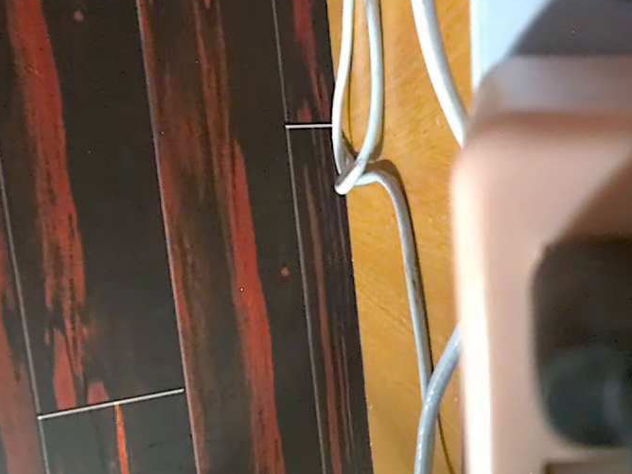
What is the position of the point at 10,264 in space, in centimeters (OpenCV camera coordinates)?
(-23.9, 2.3, 67.3)

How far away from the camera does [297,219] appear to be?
693 millimetres

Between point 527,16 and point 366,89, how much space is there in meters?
0.388

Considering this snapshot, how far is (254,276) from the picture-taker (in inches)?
27.27

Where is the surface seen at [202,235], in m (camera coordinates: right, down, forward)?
(-0.095, -0.001, 0.686)

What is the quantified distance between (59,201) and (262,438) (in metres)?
0.273

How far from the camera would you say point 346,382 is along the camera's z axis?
27.83 inches

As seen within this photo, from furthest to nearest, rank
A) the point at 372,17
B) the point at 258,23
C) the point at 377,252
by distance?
the point at 258,23
the point at 377,252
the point at 372,17

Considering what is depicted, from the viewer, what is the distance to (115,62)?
0.671 metres

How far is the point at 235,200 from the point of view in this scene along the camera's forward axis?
2.254 ft

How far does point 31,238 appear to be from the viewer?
673 millimetres

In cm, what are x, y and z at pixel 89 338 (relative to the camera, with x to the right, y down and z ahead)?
(-18.6, 8.6, 68.1)

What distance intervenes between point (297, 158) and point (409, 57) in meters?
0.363

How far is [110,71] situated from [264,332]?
259 mm

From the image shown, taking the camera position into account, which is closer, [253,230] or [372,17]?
[372,17]

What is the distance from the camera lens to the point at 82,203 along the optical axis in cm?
67.5

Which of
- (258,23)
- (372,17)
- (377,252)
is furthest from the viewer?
(258,23)

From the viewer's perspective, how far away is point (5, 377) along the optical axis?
677 millimetres

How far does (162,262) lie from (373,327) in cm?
23.9

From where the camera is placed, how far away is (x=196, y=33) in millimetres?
675

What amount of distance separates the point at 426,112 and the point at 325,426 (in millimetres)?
466

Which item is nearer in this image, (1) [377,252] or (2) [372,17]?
(2) [372,17]
